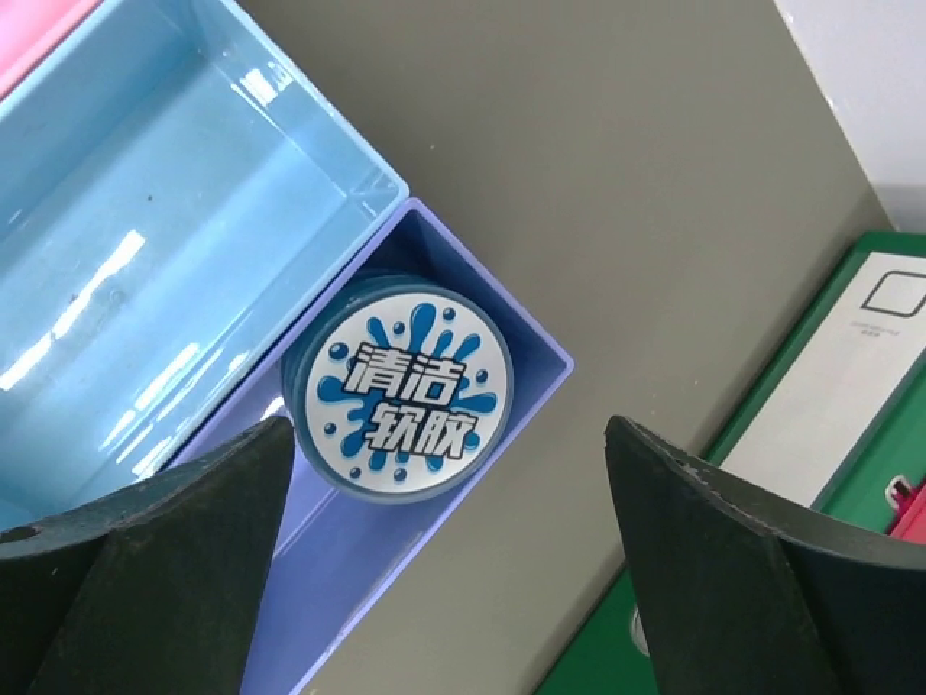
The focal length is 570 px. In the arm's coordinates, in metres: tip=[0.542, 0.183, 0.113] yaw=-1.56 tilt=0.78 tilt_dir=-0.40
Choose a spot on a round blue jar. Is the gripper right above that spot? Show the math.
Round blue jar: at (405, 394)
Where the gripper would land: (429, 413)
Offset right in the picture: about -0.007 m
Offset up in the picture: about 0.006 m
Picture right, in the arm's axes = (cos(yaw), sin(yaw)) = (cos(-1.56), sin(-1.56)) = (0.011, -1.000)
Picture up, in the arm's axes = (-sin(yaw), cos(yaw)) = (1.000, 0.011)
Move = offset right * picture right + offset up * picture up = -0.007 * (0.011, -1.000) + 0.006 * (1.000, 0.011) = (0.006, 0.007) m
Goal = tip + move = (0.542, 0.183) + (0.006, 0.007) = (0.548, 0.190) m
Length of the move = sqrt(0.006^2 + 0.007^2) = 0.009 m
Lined up (within 0.02 m)? 0.009 < 0.02, so yes
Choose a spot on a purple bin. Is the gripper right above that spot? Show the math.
Purple bin: at (376, 579)
Where the gripper would land: (429, 413)
Offset right in the picture: about -0.016 m
Offset up in the picture: about -0.050 m
Picture right, in the arm's axes = (cos(yaw), sin(yaw)) = (cos(-1.56), sin(-1.56)) = (0.011, -1.000)
Picture up, in the arm's axes = (-sin(yaw), cos(yaw)) = (1.000, 0.011)
Move = offset right * picture right + offset up * picture up = -0.016 * (0.011, -1.000) + (-0.050) * (1.000, 0.011) = (-0.050, 0.015) m
Goal = tip + move = (0.542, 0.183) + (-0.050, 0.015) = (0.492, 0.198) m
Length of the move = sqrt((-0.050)^2 + 0.015^2) = 0.052 m
Lined up (within 0.02 m)? 0.052 >= 0.02, so no
